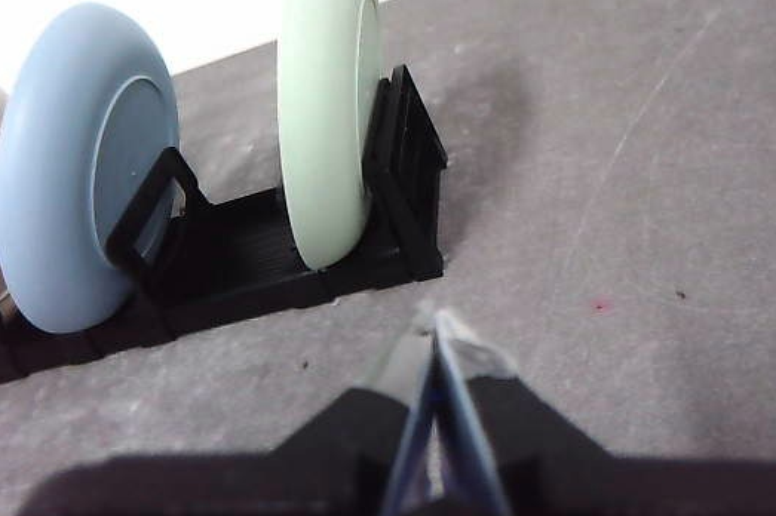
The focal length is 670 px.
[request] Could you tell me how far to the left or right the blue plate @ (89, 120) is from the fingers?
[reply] left 178 millimetres
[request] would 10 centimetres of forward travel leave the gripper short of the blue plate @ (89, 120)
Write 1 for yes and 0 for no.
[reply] 1
